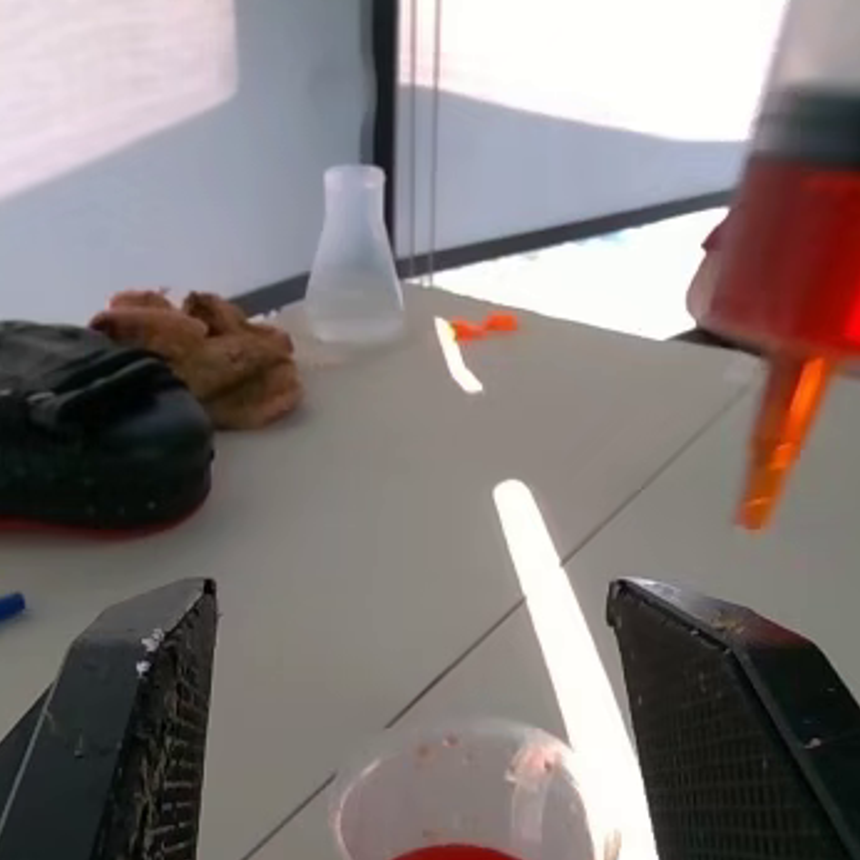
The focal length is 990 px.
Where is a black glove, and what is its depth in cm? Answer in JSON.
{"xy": [13, 418], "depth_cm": 51.1}
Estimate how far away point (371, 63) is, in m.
1.129
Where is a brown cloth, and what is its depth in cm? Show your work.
Position in the image: (202, 344)
Endpoints: (144, 292), (291, 414)
Span in the image = √((291 − 144)² + (414 − 292)²) = 191 px
Actual span ≈ 13.4 cm
Distance from the camera = focal length × actual span ÷ span in the image = 990 × 13.4 ÷ 191 = 69.5 cm
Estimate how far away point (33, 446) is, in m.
0.515
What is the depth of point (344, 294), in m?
0.781
